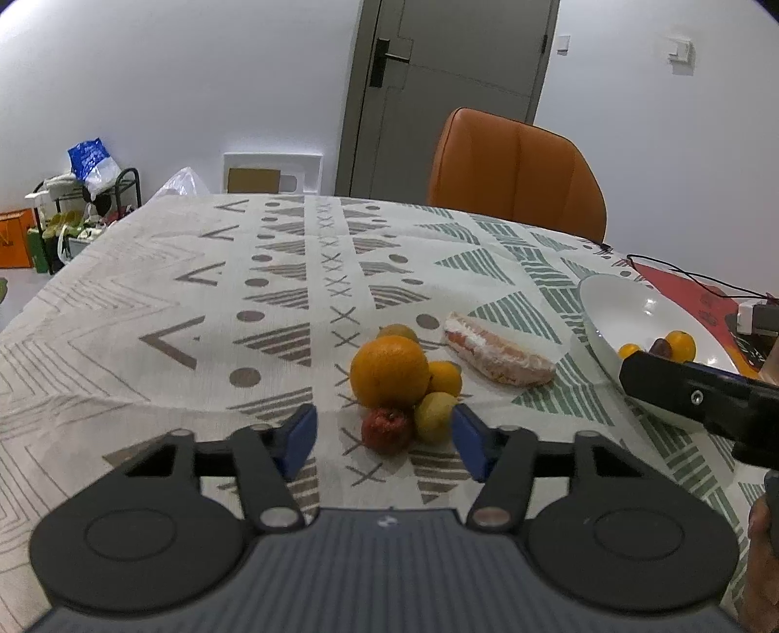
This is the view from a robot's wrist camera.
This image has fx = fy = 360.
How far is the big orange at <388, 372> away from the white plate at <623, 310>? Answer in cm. 27.7 centimetres
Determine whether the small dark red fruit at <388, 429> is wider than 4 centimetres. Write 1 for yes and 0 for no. 0
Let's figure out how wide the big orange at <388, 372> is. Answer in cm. 4.1 centimetres
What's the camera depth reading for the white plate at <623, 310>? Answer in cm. 31.0 centimetres
